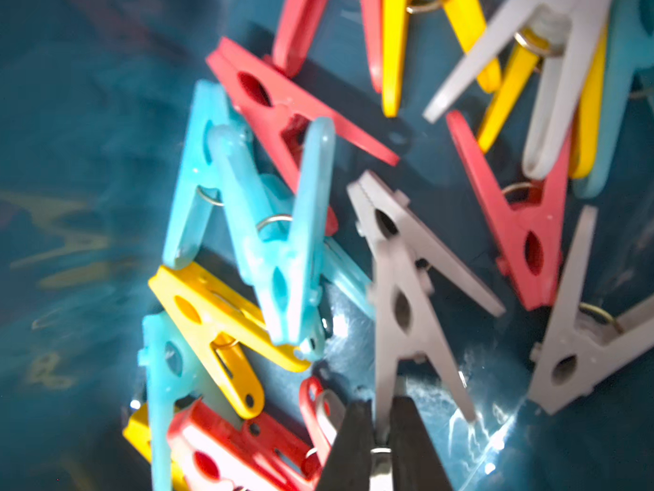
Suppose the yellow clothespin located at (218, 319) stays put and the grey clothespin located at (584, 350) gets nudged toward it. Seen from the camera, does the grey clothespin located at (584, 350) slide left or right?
left
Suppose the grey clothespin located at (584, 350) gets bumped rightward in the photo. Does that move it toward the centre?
no
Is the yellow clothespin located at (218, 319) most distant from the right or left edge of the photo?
right
